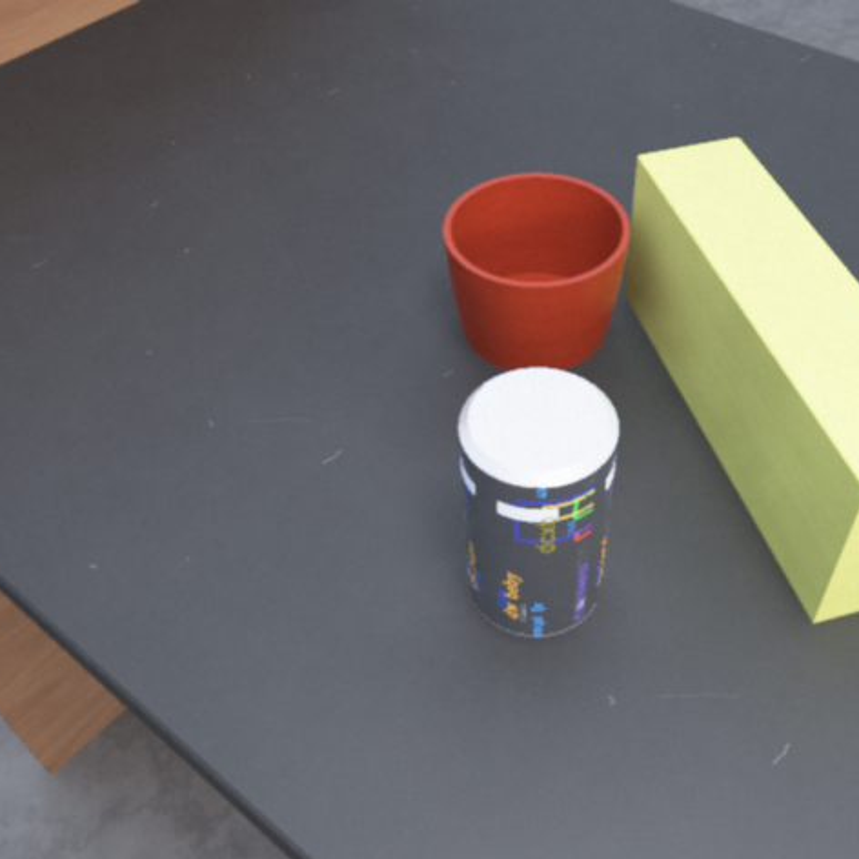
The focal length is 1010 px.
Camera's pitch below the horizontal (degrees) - 48°
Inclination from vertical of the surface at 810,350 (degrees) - 90°
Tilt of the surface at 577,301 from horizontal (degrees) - 86°
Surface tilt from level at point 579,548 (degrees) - 90°
